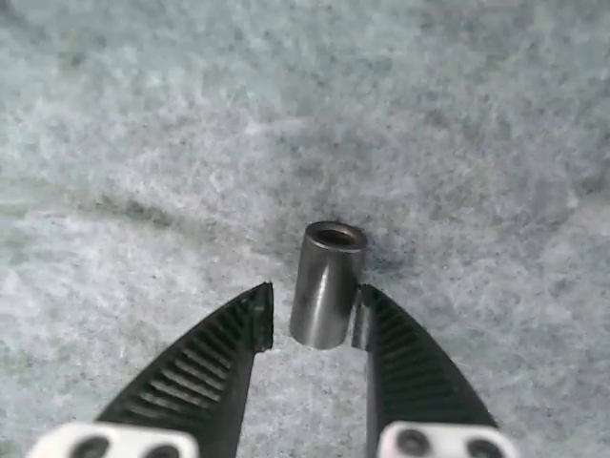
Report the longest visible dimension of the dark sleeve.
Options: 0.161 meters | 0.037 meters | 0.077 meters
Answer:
0.037 meters
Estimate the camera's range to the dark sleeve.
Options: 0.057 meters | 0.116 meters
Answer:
0.116 meters
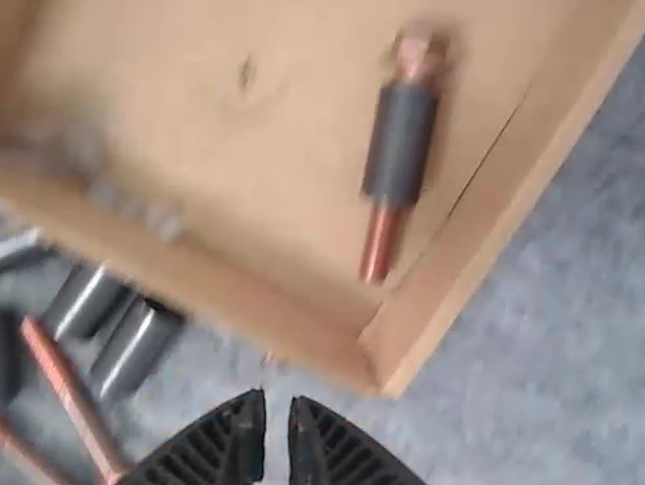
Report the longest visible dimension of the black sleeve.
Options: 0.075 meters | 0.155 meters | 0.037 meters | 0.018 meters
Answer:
0.037 meters
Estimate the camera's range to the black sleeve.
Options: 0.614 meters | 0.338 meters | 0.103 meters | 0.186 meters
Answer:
0.186 meters
